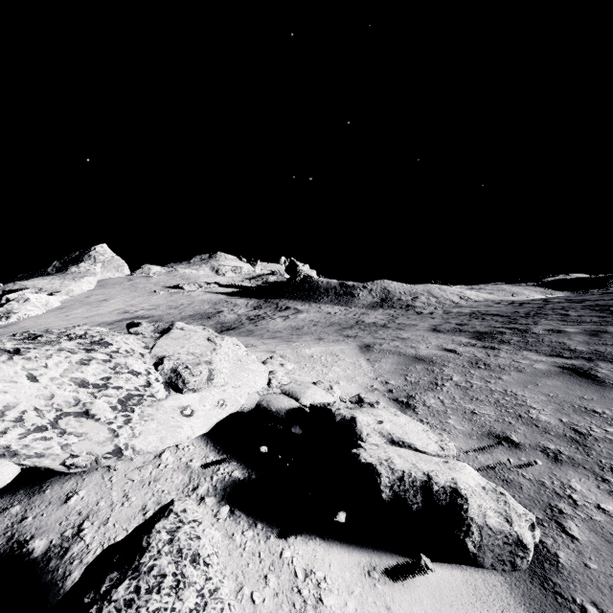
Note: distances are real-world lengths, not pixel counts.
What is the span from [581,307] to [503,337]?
6345mm

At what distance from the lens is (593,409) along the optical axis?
3824mm

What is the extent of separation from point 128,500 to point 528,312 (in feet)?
49.9

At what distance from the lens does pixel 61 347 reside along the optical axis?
7.38 ft

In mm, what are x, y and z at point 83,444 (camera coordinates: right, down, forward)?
(-1304, 811, 1795)

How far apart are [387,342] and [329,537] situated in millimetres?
6825

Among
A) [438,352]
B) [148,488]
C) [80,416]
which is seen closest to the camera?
[80,416]

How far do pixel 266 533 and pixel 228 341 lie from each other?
200 cm

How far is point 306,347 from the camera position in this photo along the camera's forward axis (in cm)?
738

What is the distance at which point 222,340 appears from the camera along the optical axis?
3.49 metres

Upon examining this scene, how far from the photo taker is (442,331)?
10.2 meters

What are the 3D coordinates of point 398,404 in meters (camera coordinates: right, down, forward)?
(1.34, 1.42, 4.44)

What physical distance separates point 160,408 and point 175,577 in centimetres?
119

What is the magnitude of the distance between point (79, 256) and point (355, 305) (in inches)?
1780

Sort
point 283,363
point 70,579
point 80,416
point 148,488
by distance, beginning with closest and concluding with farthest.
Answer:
point 70,579 → point 80,416 → point 148,488 → point 283,363

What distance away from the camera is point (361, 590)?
1688 mm

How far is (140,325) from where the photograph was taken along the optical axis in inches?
168

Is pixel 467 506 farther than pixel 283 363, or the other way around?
pixel 283 363

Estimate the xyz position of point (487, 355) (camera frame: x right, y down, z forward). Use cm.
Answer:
(380, 104, 645)

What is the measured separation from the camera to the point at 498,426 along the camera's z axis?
11.9ft

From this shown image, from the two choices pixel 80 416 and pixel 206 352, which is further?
pixel 206 352

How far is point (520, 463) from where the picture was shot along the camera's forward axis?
9.70 ft
